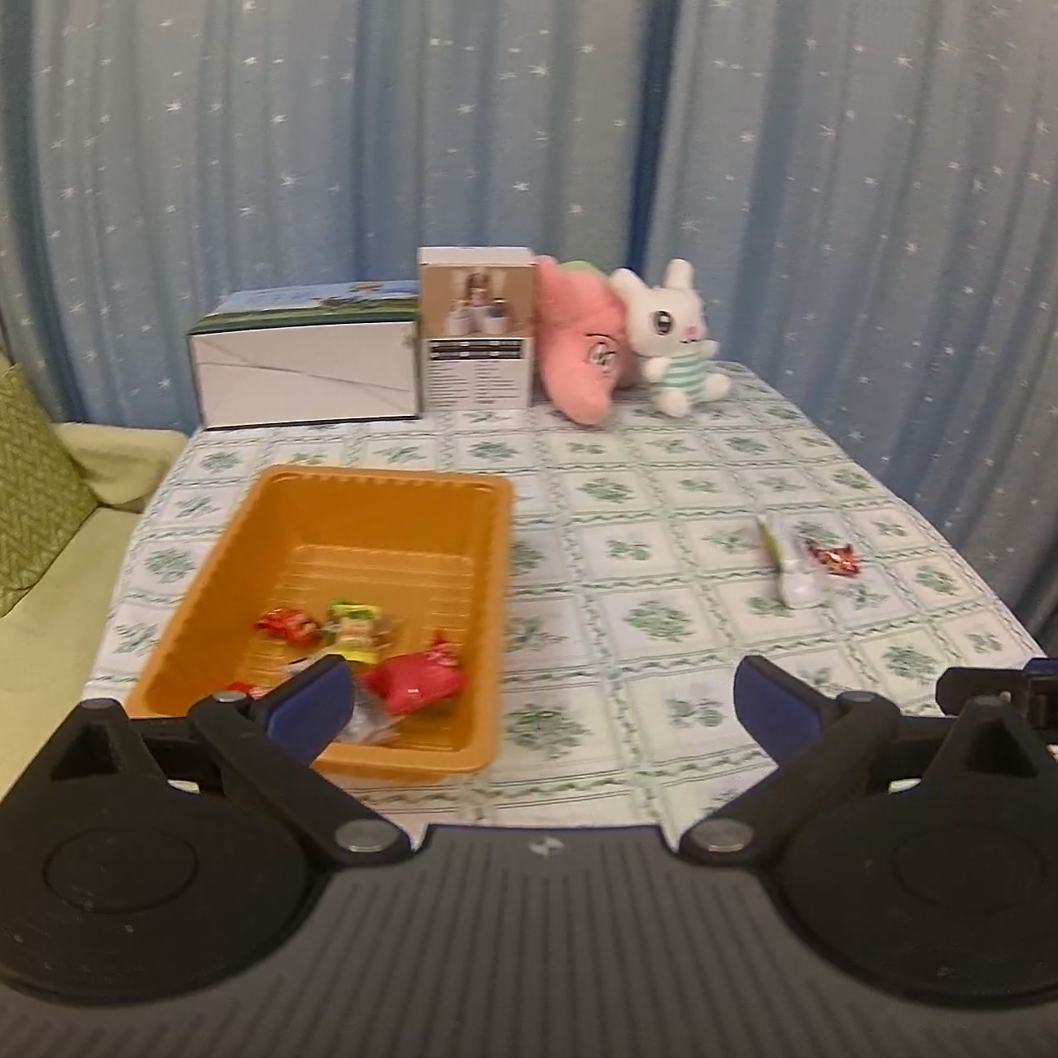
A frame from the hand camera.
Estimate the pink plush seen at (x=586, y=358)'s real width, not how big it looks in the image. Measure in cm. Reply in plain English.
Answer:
Around 11.3 cm, I'd say.
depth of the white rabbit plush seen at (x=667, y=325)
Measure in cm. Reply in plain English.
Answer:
I'd estimate 68.9 cm.
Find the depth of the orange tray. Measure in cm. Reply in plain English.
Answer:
It's about 49.8 cm away.
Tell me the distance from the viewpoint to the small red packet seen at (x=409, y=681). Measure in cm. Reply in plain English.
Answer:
Its depth is about 34.5 cm.
